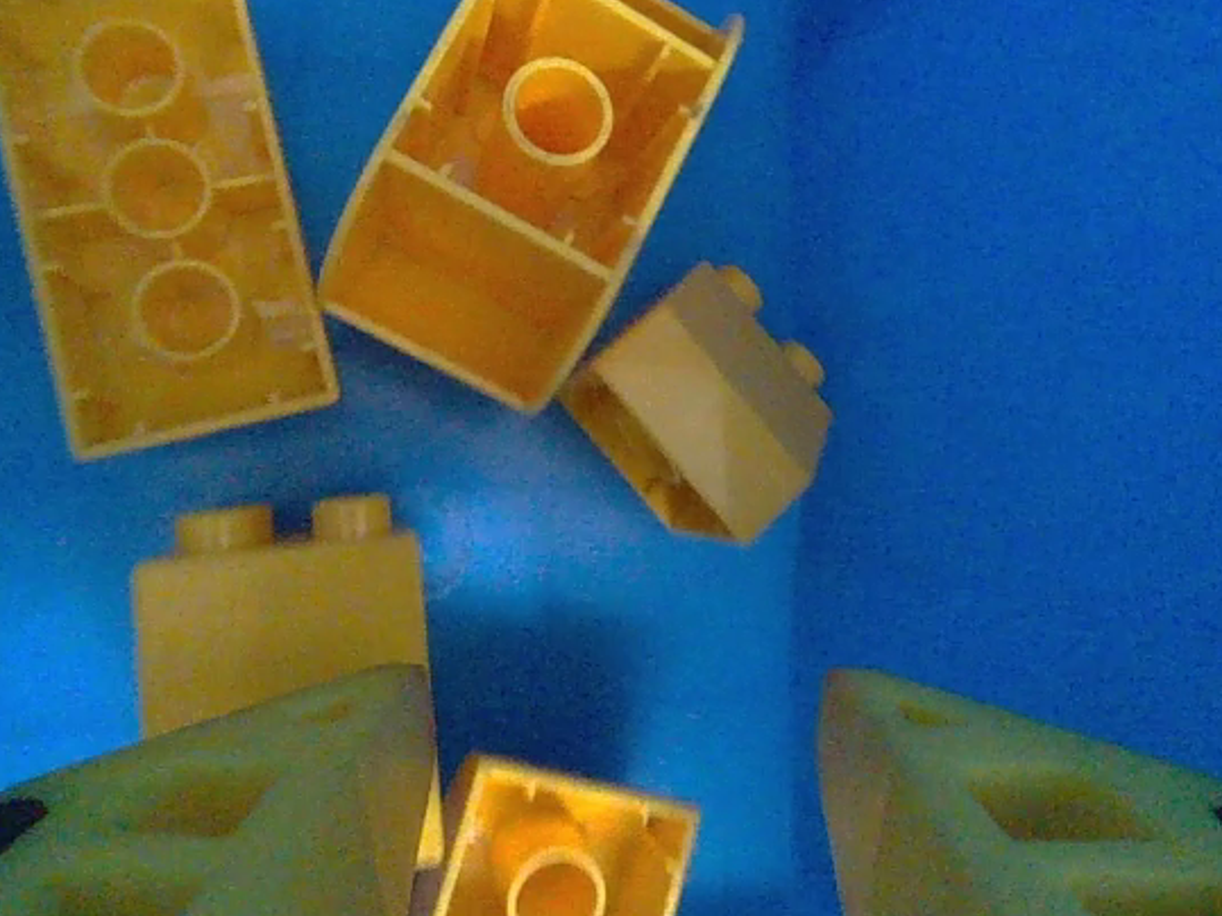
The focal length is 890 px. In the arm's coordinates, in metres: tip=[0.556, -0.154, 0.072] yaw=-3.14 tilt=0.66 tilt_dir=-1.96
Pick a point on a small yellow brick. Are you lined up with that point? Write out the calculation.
Small yellow brick: pixel (556, 862)
Where the gripper would land if lowered vertically: (539, 647)
Gap right in the picture ~ -0.001 m
Gap up in the picture ~ -0.025 m
Picture right, in the arm's axes = (cos(yaw), sin(yaw)) = (cos(-3.14), sin(-3.14)) = (-1.000, -0.002)
Picture up, in the arm's axes = (-sin(yaw), cos(yaw)) = (0.002, -1.000)
Move = gap right * picture right + gap up * picture up = -0.001 * (-1.000, -0.002) + (-0.025) * (0.002, -1.000) = (0.001, 0.025) m
New position = tip + move = (0.556, -0.154) + (0.001, 0.025) = (0.557, -0.129) m
Length of the move = sqrt(0.001**2 + 0.025**2) = 0.025 m
Lined up (within 0.02 m)? 0.025 >= 0.02, so no
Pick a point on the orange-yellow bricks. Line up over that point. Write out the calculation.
Orange-yellow bricks: pixel (531, 153)
Where the gripper would land if lowered vertically: (539, 647)
Gap right in the picture ~ -0.009 m
Gap up in the picture ~ 0.064 m
Picture right, in the arm's axes = (cos(yaw), sin(yaw)) = (cos(-3.14), sin(-3.14)) = (-1.000, -0.002)
Picture up, in the arm's axes = (-sin(yaw), cos(yaw)) = (0.002, -1.000)
Move = gap right * picture right + gap up * picture up = -0.009 * (-1.000, -0.002) + 0.064 * (0.002, -1.000) = (0.009, -0.064) m
New position = tip + move = (0.556, -0.154) + (0.009, -0.064) = (0.565, -0.218) m
Length of the move = sqrt(0.009**2 + (-0.064)**2) = 0.065 m
Lined up to begin with (within 0.02 m)? 0.065 >= 0.02, so no
